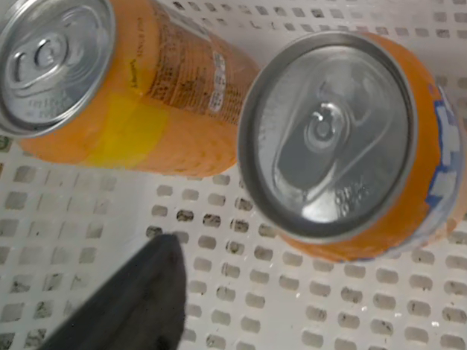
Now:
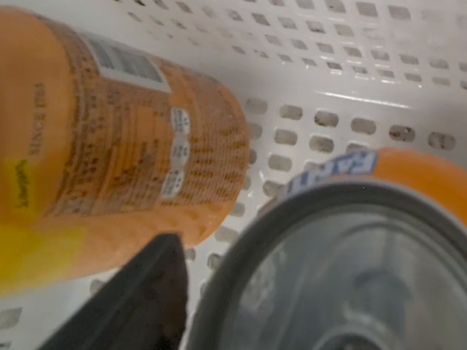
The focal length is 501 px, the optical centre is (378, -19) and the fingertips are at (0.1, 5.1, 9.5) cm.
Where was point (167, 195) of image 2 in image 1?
[213, 108]
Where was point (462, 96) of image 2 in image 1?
[418, 42]
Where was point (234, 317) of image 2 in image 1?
[264, 107]
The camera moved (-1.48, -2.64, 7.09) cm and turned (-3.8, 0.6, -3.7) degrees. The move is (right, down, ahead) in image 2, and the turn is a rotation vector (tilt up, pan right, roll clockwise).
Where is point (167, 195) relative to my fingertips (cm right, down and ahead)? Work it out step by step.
In image 1: (213, 108)
Lens distortion: small
Corrected for the turn = (213, 108) rotated by (3.8, -0.6, 3.7) degrees = (203, 63)
Shift in y = 63 - 195 = -132 px
Pixels from centre = 63 - (-19) = 82 px
Depth = (focal length * move down - pixels from centre * move ahead) / shift = (501 * (-2.64) - 82 * 7.09) / (-132) = (-1322.64 - 581.38) / (-132) = -1904.02 / (-132) = 14.4 cm
Right of the camera ~ -6.1 cm
Down from the camera ~ 5.7 cm
Offset = (right, down, depth) - fingertips = (-6.1, 5.7, 14.4) - (0.1, 5.1, 9.5) = (-6.2, 0.6, 4.9) cm
Between the fingers? no
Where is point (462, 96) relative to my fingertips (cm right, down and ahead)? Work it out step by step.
In image 1: (418, 42)
Lens distortion: small
Corrected for the turn = (418, 42) rotated by (3.8, -0.6, 3.7) degrees = (410, 11)
Shift in y = 11 - 96 = -85 px
Pixels from centre = 11 - (-19) = 30 px
Depth = (focal length * move down - pixels from centre * move ahead) / shift = (501 * (-2.64) - 30 * 7.09) / (-85) = (-1322.64 - 212.7) / (-85) = -1535.34 / (-85) = 18.1 cm
Right of the camera ~ 3.0 cm
Down from the camera ~ 3.8 cm
Offset = (right, down, depth) - fingertips = (3.0, 3.8, 18.1) - (0.1, 5.1, 9.5) = (2.9, -1.3, 8.6) cm
Between the fingers? no
